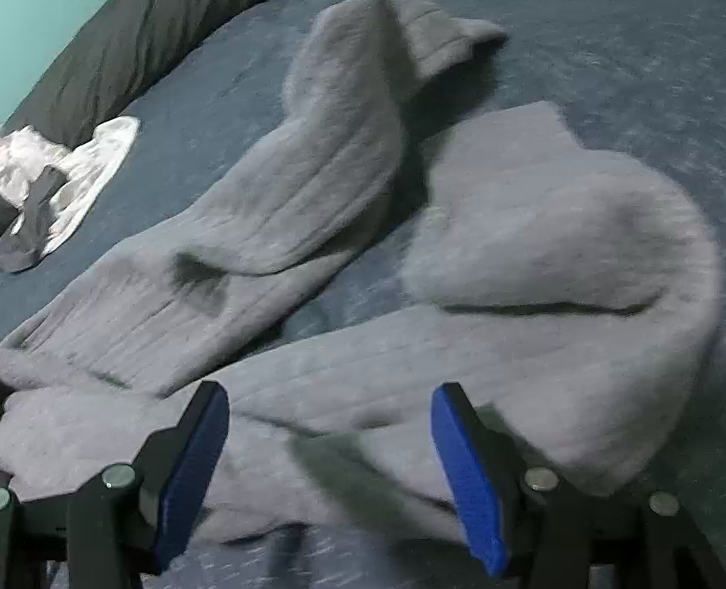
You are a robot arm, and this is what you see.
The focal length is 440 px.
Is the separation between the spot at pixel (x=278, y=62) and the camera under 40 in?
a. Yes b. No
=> a
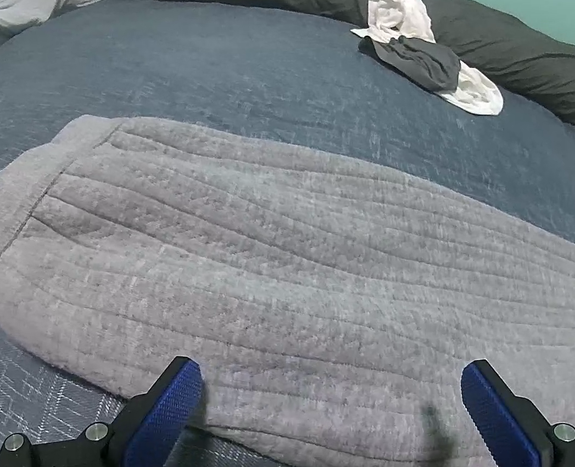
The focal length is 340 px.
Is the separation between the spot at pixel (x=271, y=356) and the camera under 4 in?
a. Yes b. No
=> b
